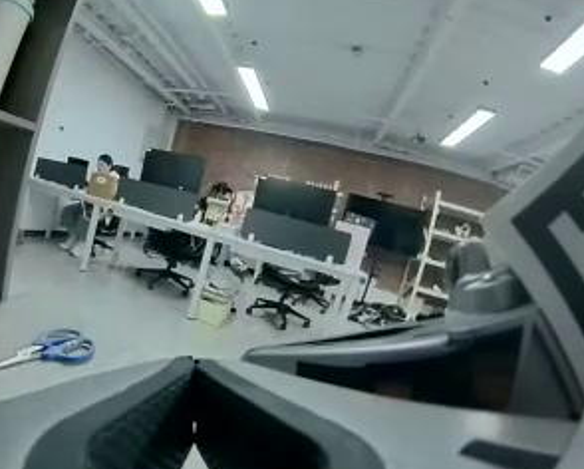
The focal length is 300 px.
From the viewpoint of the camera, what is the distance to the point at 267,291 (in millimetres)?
3781

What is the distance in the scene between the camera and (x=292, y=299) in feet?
12.480

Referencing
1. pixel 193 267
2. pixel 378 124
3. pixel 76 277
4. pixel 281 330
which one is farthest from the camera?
pixel 378 124

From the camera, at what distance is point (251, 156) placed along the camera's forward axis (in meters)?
4.963

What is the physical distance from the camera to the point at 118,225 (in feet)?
10.309

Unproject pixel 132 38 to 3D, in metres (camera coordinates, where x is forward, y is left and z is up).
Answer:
(2.935, 1.853, 2.509)

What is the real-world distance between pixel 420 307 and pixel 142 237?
4.564 m

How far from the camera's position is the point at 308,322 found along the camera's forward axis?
3247 mm

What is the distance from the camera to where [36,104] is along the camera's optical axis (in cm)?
29.6

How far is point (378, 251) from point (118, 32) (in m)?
4.901

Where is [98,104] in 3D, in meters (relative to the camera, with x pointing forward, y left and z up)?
(3.256, 2.542, 1.813)

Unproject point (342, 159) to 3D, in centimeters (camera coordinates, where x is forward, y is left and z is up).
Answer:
(500.9, -85.6, 120.1)

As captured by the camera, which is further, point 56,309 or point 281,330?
point 281,330

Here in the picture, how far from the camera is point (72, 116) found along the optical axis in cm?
289.2

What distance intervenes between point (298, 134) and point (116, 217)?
3.183 m

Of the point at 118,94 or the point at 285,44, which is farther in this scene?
the point at 118,94

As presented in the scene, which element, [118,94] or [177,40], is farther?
[118,94]

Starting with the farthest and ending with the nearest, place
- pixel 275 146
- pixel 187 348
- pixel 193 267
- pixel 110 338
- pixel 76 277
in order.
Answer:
pixel 275 146 → pixel 193 267 → pixel 76 277 → pixel 187 348 → pixel 110 338

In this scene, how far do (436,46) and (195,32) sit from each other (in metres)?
2.453

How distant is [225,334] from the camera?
2285 millimetres

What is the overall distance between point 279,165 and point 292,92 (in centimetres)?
125.1

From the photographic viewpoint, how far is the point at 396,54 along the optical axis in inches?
114.72

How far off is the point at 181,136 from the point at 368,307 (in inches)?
161.57
